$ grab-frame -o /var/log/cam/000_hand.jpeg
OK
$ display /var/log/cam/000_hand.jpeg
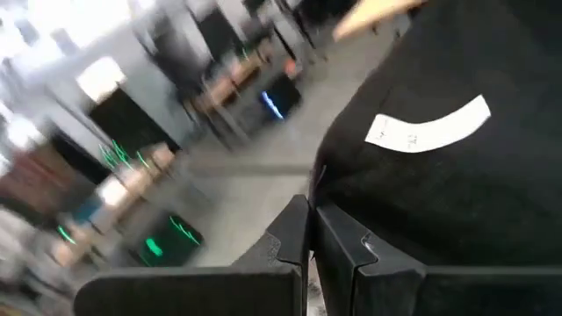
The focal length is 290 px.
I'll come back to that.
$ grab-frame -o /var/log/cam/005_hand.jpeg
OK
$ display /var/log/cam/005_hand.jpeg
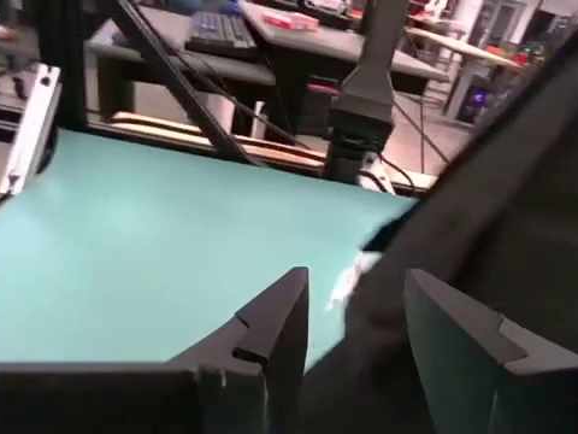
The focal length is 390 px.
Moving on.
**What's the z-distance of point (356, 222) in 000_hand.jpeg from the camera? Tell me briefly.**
That's 8 cm.

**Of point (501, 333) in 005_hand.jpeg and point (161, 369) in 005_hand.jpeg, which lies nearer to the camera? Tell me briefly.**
Point (161, 369) in 005_hand.jpeg is closer.

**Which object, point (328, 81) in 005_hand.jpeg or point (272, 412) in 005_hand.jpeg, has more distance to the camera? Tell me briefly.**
Point (328, 81) in 005_hand.jpeg is the farther one.

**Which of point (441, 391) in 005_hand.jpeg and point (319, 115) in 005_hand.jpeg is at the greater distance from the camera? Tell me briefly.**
Point (319, 115) in 005_hand.jpeg is farther.

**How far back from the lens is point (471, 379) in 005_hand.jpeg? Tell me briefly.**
7 cm from the camera.

